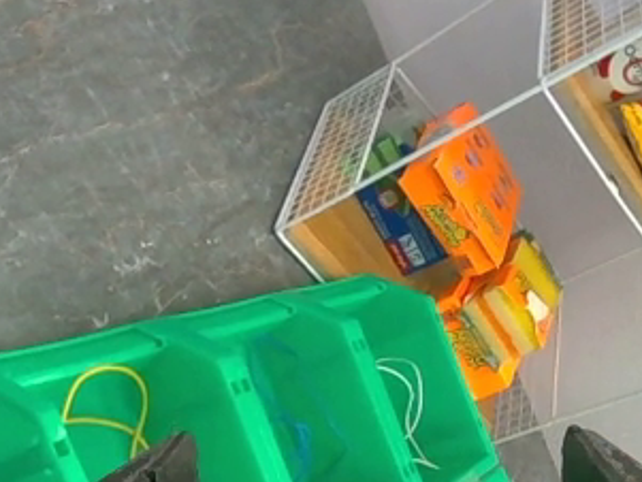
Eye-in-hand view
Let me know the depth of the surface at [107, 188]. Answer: 552mm
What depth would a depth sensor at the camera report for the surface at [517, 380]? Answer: 808mm
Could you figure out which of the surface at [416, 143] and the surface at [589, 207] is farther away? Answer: the surface at [589, 207]
